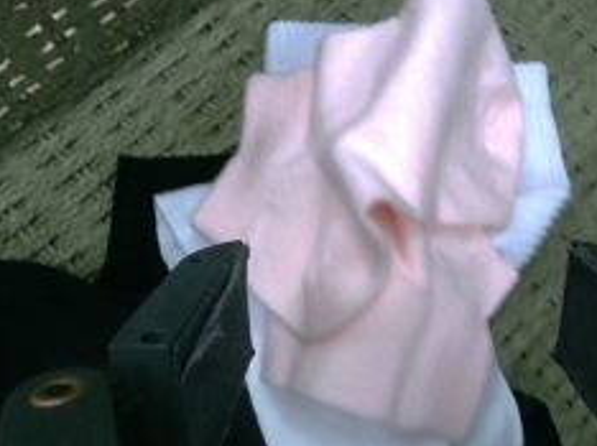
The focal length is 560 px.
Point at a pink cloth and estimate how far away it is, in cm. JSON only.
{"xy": [366, 189], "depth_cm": 14.8}
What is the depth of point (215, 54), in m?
0.226
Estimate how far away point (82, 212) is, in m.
0.206
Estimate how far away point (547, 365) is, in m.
0.218
